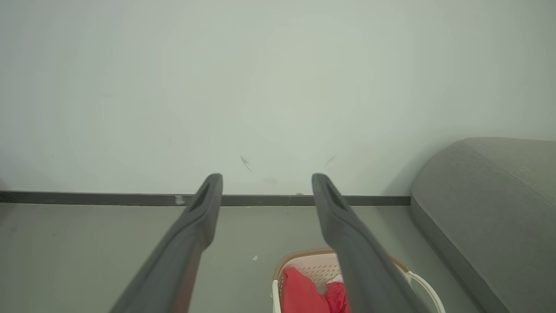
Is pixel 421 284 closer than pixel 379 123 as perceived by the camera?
Yes

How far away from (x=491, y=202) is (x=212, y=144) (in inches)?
26.49

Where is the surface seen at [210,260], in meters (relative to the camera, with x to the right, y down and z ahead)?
(-0.158, 0.243, 0.531)

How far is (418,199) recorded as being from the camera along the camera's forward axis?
2.287 feet

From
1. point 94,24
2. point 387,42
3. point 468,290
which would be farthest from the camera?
point 468,290

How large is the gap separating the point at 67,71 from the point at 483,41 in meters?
0.939

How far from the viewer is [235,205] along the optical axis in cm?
67.8

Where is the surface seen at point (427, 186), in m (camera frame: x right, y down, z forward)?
(0.434, 0.086, 0.672)

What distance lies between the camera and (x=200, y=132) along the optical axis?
57.2cm

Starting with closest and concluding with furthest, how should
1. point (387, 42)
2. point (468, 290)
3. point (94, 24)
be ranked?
1. point (94, 24)
2. point (387, 42)
3. point (468, 290)

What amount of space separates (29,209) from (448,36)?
42.89 inches

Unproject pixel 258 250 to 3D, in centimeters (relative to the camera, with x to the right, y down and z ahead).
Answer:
(-5.1, 23.7, 57.5)

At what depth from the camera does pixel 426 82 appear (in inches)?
22.65

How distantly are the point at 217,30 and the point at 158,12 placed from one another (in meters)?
0.110

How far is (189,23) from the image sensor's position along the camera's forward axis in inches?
16.50

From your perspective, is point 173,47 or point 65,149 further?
point 65,149

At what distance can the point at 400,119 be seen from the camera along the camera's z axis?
0.638 m

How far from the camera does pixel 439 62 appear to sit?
1.789ft

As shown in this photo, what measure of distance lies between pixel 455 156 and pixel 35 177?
3.733 feet

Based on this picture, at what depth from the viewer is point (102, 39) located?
1.347 ft

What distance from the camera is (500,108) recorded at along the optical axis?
2.167 ft

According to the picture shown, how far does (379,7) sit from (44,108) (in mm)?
763

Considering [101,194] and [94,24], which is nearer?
[94,24]
